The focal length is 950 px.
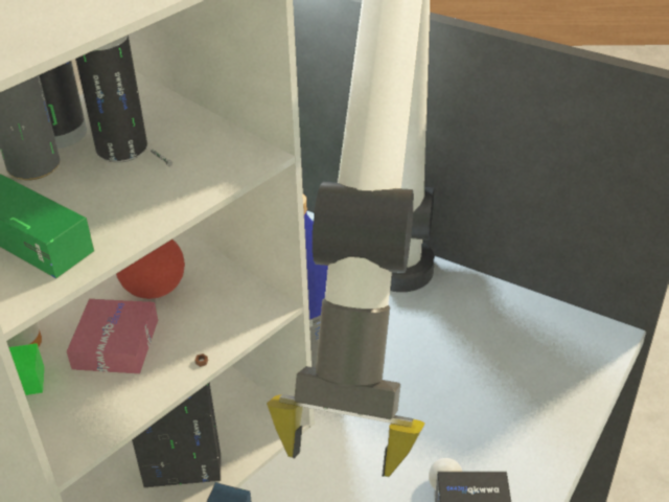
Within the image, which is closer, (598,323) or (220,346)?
(220,346)

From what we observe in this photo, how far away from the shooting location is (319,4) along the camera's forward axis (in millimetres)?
1329

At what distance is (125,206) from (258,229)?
212mm

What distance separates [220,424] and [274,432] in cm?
7.4

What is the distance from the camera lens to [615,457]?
155.2cm

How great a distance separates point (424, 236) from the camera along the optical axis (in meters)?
1.373

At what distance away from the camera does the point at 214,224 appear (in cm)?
115.0

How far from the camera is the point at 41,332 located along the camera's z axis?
3.535ft

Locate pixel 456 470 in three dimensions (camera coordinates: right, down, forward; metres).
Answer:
(0.147, 0.264, 1.141)

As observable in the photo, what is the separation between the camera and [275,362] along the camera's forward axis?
48.03 inches

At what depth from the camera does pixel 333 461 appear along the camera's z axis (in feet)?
3.942

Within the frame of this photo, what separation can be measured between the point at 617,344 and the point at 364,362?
0.610 meters

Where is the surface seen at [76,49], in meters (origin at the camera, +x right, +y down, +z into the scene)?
(-0.193, -0.150, 0.707)

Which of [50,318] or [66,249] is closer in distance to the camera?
[66,249]

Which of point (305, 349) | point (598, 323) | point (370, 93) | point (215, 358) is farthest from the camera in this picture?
point (598, 323)

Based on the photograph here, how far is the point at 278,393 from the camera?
4.130 ft

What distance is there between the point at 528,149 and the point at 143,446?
0.636 m
